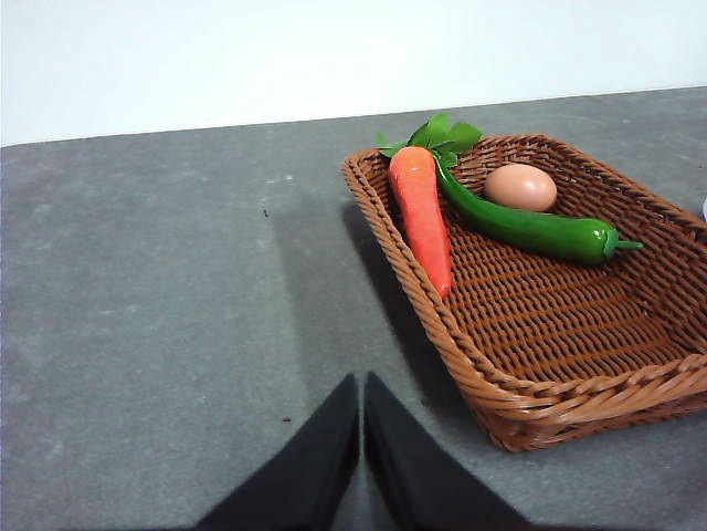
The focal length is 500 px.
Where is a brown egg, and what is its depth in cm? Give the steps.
Location: (519, 186)
Edges: (486, 181), (557, 192)
Span in pixels = sqrt((557 - 486)^2 + (192 - 181)^2) = 72 px
Actual span ≈ 5.9 cm
Depth = focal length * actual span / span in pixels = 500 * 5.9 / 72 = 41.0 cm
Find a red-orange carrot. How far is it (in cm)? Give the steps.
Location: (422, 211)
Edges: (403, 226), (442, 219)
Span in pixels = sqrt((442 - 403)^2 + (226 - 219)^2) = 40 px
Actual span ≈ 2.9 cm
Depth = focal length * actual span / span in pixels = 500 * 2.9 / 40 = 36.2 cm
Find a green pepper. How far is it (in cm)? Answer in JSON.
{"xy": [530, 229], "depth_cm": 37.2}
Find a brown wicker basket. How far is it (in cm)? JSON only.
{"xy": [552, 366], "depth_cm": 28.8}
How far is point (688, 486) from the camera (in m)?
0.23
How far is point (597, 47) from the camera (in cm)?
78.9
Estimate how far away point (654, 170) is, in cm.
54.9
